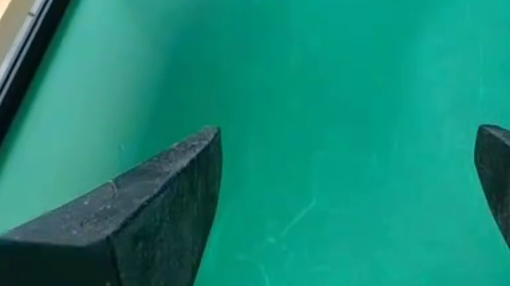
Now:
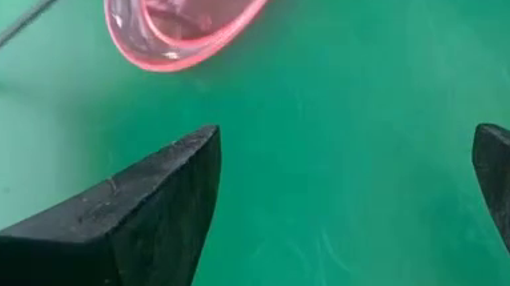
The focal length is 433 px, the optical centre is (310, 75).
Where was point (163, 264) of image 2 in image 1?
on the gripper
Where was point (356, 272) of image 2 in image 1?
[385, 181]
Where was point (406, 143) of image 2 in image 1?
[441, 124]
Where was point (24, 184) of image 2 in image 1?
[139, 58]
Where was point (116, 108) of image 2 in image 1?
[239, 35]
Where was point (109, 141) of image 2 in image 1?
[227, 55]
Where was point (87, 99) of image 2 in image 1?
[215, 20]
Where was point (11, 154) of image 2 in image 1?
[131, 34]
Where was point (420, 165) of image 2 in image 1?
[444, 138]
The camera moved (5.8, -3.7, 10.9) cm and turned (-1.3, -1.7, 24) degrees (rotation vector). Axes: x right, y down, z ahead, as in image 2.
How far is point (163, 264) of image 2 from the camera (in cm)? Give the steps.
Same point in image 1: it moves with the camera, so can't triangulate
Estimated depth ~ 7.5 cm
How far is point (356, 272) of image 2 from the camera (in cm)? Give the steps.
Same point in image 1: (385, 181)
Lens distortion: small
Corrected for the turn = (385, 181) rotated by (1.3, 1.7, -24) degrees = (432, 129)
Parallax in y = 129 - 272 = -143 px
Pixels from centre = 129 - 75 = 54 px
Depth = (focal length * move down - pixels from centre * move ahead) / parallax = (433 * (-3.7) - 54 * 10.9) / (-143) = (-1602.1 - 588.6) / (-143) = -2190.7 / (-143) = 15.3 cm
